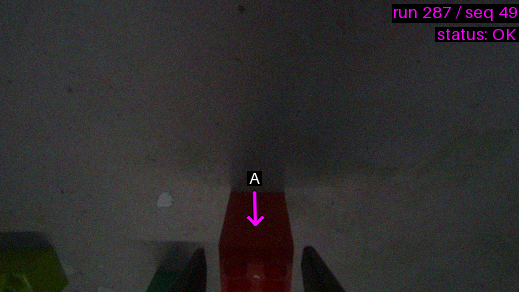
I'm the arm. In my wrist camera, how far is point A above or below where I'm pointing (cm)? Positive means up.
1.2
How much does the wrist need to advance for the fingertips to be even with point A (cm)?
0.5
